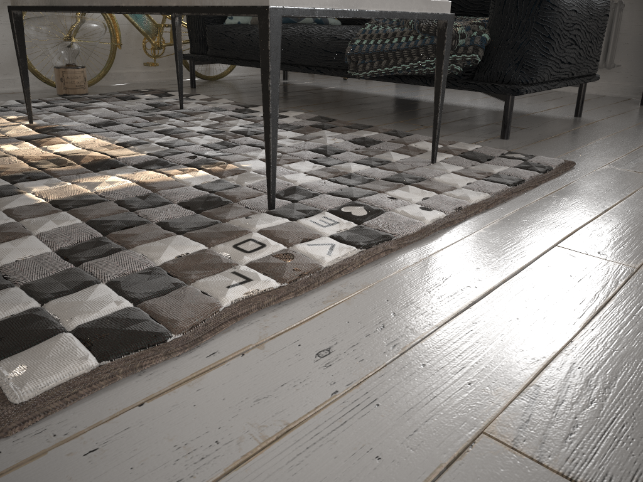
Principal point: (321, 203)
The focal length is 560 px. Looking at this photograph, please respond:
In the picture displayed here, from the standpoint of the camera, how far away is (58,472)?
56cm

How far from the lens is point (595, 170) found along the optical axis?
179 cm

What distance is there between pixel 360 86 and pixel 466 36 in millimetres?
1716

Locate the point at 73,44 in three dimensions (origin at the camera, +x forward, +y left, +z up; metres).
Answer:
(2.94, 1.31, 0.84)

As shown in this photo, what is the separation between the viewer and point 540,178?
163 centimetres

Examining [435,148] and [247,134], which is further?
[247,134]

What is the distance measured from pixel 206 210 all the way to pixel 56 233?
1.04 feet

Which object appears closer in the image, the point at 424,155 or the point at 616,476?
the point at 616,476

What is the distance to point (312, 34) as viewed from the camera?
9.28ft

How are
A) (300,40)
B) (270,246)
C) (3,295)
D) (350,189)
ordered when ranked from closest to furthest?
(3,295) < (270,246) < (350,189) < (300,40)

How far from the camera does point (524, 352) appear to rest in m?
0.79

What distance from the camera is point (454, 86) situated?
228cm

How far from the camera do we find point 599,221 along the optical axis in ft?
4.33

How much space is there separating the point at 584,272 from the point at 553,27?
4.53ft

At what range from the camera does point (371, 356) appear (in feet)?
2.54

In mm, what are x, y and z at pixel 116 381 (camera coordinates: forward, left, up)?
(702, 259, -225)

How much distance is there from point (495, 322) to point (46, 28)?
9.19 ft

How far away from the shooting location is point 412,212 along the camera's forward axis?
50.0 inches

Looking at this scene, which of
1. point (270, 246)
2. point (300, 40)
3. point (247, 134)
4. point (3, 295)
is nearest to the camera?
point (3, 295)

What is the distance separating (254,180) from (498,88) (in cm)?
115

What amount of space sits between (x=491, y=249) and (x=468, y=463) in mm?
608

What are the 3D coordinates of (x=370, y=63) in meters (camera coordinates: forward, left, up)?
(2.45, -0.21, 0.62)

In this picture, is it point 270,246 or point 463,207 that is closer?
point 270,246
